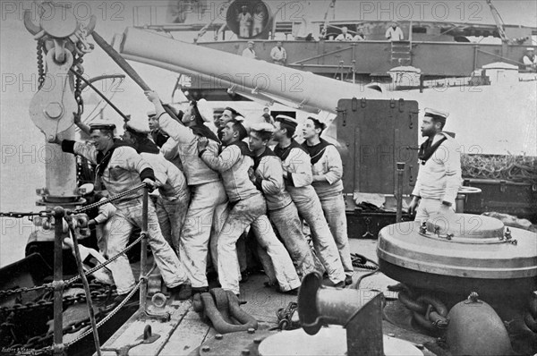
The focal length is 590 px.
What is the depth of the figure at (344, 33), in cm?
1132.8
